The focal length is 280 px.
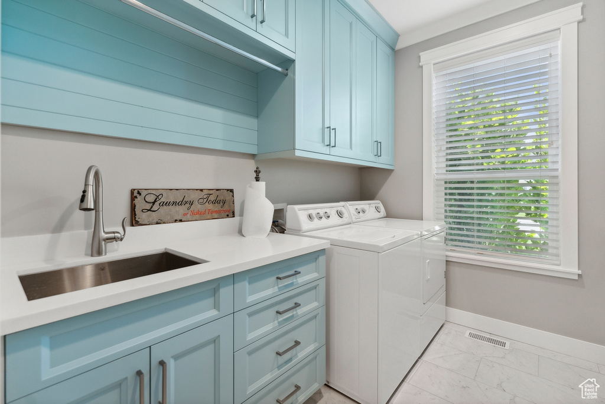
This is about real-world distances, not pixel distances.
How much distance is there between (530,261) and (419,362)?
116 centimetres

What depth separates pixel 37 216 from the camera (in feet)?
3.57

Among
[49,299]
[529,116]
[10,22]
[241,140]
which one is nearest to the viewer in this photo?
[49,299]

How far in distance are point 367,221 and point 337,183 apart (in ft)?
1.57

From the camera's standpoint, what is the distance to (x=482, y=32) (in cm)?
225

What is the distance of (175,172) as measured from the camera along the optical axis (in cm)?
149

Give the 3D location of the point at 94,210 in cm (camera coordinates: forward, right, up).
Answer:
(121, -90, -4)

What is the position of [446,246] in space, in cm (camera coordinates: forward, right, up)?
(245, 127, -40)

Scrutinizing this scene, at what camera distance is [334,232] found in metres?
1.80

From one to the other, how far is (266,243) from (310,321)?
1.50 ft

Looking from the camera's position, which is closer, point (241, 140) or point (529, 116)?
point (241, 140)

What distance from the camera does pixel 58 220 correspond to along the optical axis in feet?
3.72

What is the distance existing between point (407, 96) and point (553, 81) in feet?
3.39

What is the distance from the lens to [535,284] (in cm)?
209

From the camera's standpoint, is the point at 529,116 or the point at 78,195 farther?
the point at 529,116

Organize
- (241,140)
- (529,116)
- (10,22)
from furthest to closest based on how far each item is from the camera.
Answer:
(529,116) > (241,140) > (10,22)

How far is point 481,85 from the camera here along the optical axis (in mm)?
2279

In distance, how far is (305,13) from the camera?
1.66 metres

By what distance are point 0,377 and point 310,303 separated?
1.09 m

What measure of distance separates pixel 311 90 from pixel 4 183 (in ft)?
4.81

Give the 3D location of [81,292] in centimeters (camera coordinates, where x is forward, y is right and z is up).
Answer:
(76, -60, -25)

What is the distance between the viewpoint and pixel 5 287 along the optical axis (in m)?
0.79

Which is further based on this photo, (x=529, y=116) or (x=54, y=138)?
(x=529, y=116)
